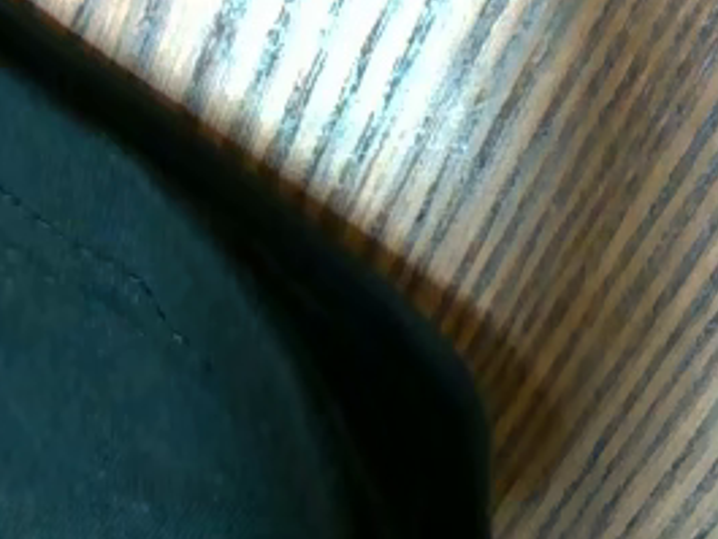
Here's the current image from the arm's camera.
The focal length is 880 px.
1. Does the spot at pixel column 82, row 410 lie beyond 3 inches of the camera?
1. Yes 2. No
1
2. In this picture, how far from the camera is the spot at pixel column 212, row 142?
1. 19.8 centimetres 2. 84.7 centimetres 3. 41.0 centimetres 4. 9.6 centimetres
4
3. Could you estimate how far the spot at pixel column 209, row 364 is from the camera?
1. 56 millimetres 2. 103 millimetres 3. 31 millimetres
2
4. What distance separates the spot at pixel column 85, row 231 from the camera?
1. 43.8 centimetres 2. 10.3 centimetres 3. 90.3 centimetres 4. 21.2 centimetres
2
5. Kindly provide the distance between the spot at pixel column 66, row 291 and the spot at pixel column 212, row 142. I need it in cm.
2.6 centimetres
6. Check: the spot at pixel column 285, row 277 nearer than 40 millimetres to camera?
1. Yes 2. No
2
